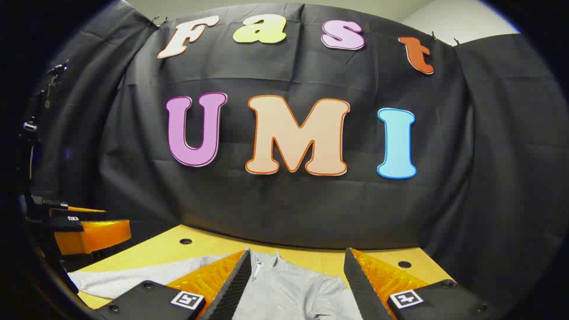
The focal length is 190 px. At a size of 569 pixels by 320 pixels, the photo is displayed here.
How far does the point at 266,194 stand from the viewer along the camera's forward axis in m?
0.68

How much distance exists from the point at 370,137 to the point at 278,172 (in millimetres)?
378

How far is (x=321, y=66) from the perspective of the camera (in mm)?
679

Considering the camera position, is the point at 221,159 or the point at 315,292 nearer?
the point at 315,292

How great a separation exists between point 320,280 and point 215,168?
0.56m

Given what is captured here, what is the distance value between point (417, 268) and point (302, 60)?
3.312 feet

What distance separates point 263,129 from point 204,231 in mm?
565

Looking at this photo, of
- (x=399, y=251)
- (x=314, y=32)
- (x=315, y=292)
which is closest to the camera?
(x=315, y=292)

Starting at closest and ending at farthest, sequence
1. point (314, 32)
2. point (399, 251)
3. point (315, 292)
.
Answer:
point (315, 292) < point (399, 251) < point (314, 32)

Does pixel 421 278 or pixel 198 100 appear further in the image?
pixel 198 100

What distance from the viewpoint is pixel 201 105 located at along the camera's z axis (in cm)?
64.1

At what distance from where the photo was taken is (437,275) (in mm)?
353

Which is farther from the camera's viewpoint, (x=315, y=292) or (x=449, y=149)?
(x=449, y=149)

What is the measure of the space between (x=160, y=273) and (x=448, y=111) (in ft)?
4.53

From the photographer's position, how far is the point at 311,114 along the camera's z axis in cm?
66.5

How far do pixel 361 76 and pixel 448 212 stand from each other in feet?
2.64

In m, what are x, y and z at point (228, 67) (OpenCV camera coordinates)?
(-0.233, -0.428, 0.663)

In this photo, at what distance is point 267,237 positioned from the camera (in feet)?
2.23

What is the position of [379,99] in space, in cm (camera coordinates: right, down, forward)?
(38.5, -29.2, 67.5)

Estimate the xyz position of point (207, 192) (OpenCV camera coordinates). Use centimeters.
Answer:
(-30.3, 13.8, 68.8)

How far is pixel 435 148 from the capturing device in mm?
621

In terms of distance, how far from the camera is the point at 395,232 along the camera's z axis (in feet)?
2.00

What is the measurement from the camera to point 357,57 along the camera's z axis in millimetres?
681
